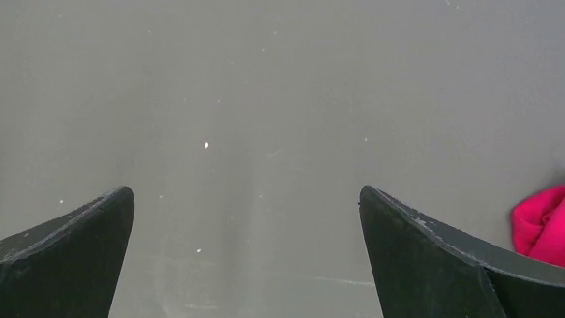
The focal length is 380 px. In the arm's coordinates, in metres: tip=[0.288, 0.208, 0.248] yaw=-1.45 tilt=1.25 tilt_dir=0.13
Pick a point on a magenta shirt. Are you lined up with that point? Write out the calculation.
Magenta shirt: at (541, 221)
Spot straight below the gripper: (252, 251)
Error right in the image ≈ 0.278 m
Error up in the image ≈ 0.025 m
Image right, in the arm's axes = (cos(yaw), sin(yaw)) = (cos(-1.45), sin(-1.45)) = (0.121, -0.993)
Image up, in the arm's axes = (-sin(yaw), cos(yaw)) = (0.993, 0.121)
Move = error right × image right + error up × image up = 0.278 × (0.121, -0.993) + 0.025 × (0.993, 0.121) = (0.058, -0.273) m
Target = tip + move = (0.288, 0.208) + (0.058, -0.273) = (0.346, -0.065) m
Length of the move = √(0.058² + (-0.273)²) = 0.279 m
Lined up (within 0.02 m)? 0.279 ≥ 0.02, so no
